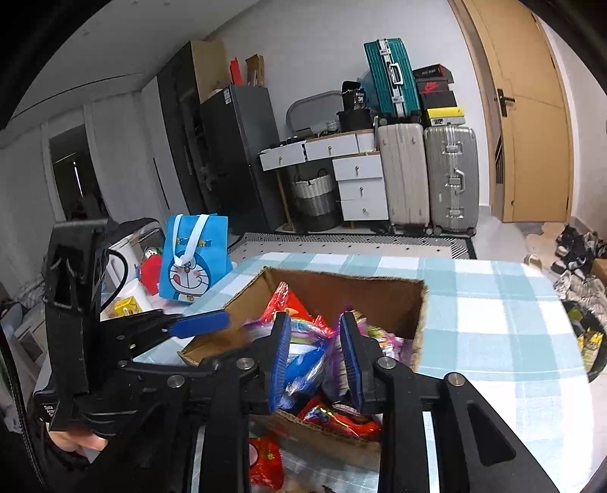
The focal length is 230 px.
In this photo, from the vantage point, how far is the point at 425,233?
186.5 cm

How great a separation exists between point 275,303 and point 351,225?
7.138 ft

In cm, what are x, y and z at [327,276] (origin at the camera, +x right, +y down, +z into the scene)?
(1.4, 1.6, 27.0)

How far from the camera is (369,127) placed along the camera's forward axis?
171.2 centimetres

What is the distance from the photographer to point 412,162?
159.7 centimetres

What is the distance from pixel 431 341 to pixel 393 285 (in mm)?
121

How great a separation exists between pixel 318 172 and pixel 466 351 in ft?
7.358

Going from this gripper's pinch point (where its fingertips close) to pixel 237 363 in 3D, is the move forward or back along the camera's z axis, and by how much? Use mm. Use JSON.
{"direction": "back", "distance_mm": 53}

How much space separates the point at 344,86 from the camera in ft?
5.189

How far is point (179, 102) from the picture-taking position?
85.99 inches

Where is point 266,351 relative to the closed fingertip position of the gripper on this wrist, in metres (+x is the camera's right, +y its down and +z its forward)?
(-0.021, -0.001, -0.042)

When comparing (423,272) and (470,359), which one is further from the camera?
(423,272)

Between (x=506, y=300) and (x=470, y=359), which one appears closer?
(x=470, y=359)

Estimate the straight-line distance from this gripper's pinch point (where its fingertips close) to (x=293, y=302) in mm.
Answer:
168

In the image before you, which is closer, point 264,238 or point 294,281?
point 294,281

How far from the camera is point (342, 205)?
2.206m

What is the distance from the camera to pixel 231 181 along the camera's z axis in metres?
2.419

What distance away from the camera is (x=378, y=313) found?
0.854ft

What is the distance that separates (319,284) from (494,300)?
0.294 m

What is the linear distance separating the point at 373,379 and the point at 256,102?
9.249 ft

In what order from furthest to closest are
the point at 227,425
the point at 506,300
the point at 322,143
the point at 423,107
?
the point at 322,143, the point at 423,107, the point at 506,300, the point at 227,425

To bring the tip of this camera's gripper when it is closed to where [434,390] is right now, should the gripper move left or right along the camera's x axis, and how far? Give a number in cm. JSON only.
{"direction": "right", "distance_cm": 4.0}

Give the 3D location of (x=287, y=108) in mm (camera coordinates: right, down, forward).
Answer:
(-327, -1835, 2324)

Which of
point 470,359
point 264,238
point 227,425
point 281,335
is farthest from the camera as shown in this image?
point 264,238

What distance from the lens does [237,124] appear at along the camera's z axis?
78.41 inches

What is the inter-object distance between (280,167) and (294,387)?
250.3cm

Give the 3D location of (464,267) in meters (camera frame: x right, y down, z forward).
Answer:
(0.300, 0.011, 0.398)
